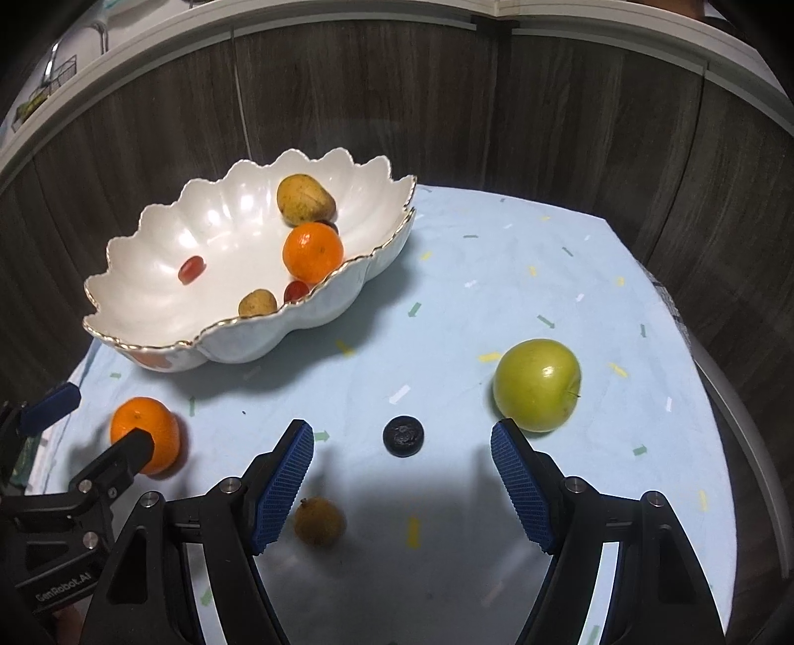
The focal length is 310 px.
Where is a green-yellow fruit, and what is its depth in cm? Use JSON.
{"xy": [539, 377], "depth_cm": 13.0}
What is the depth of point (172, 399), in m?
0.163
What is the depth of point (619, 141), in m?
0.256
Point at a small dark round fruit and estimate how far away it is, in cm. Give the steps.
Pixel: (403, 433)
Edge pixels: (383, 436), (424, 436)
Apparent size = 424 − 383 = 41 px
True size ≈ 2.1 cm
Distance from the camera = focal length × true size ÷ apparent size = 310 × 2.1 ÷ 41 = 15.9 cm
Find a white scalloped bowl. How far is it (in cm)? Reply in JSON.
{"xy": [164, 323], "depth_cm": 19.2}
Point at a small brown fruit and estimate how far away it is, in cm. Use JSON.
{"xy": [321, 525], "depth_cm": 11.0}
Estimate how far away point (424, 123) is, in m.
0.434
